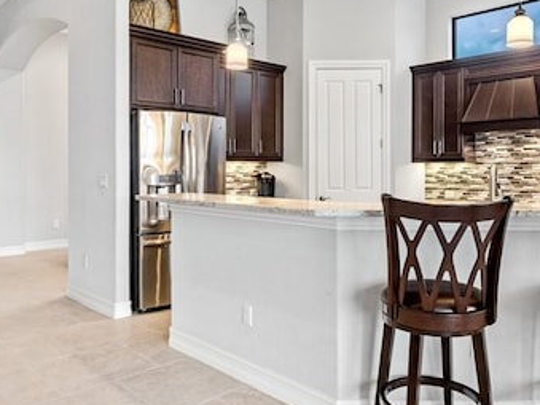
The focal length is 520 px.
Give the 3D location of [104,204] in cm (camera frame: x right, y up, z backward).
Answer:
(-135, -1, -433)

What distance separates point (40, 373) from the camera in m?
3.10

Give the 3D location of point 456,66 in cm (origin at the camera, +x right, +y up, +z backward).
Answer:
(191, 140, -524)

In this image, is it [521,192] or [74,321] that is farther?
[521,192]

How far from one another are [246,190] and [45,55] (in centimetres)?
398

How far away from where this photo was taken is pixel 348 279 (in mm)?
2413

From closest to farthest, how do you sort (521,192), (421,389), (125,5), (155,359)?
(421,389) → (155,359) → (125,5) → (521,192)

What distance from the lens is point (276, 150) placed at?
5870 millimetres

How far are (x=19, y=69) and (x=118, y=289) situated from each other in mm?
4229

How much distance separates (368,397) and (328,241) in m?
0.73

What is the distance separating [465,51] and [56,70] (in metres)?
5.76

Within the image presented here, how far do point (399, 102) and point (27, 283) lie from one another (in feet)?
14.1

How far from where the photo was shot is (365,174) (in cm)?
557

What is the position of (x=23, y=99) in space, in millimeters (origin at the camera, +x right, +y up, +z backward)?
(-3352, 1406, -7178)

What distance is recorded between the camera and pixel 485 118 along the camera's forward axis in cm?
497

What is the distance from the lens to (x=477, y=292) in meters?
2.05

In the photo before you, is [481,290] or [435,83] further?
[435,83]

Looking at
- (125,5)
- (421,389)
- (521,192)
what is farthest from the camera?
(521,192)

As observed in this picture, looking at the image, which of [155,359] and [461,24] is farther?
[461,24]

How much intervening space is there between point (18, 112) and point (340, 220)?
241 inches

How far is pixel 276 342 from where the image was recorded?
2744mm

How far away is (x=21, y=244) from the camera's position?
289 inches

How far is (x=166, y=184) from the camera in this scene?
4423mm
